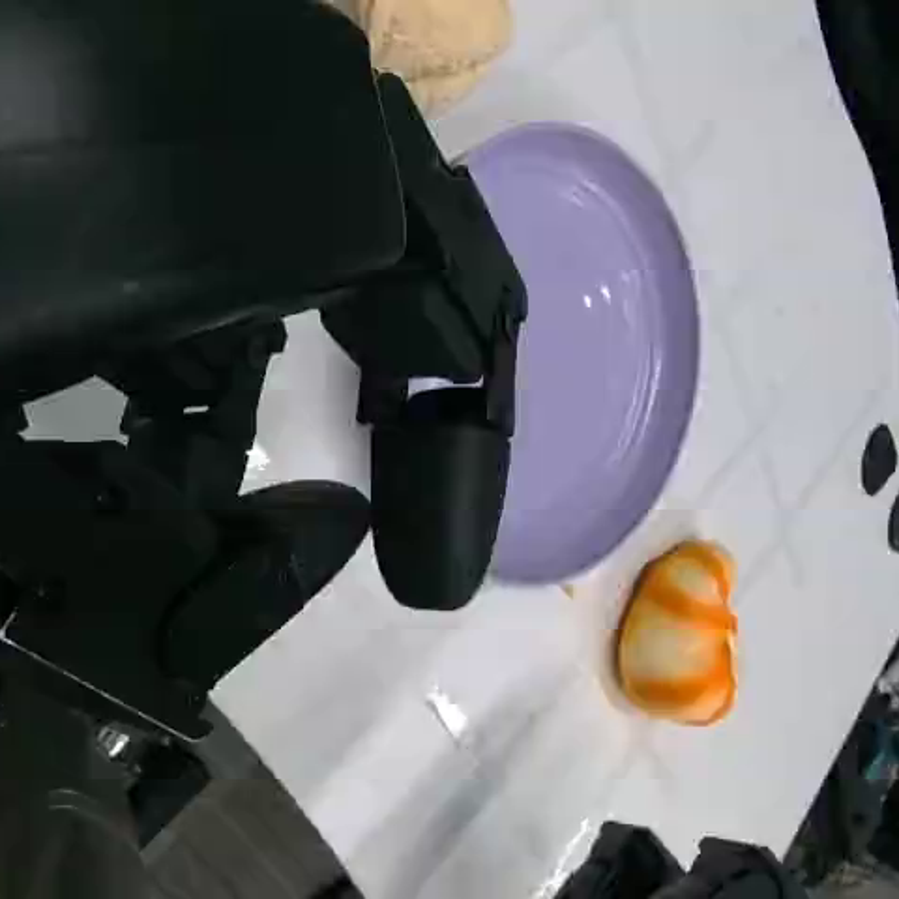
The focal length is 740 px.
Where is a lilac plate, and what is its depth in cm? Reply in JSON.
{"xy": [609, 338], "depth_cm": 35.5}
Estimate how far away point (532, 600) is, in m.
0.358
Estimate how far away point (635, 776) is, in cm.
42.9
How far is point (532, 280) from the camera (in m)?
0.323
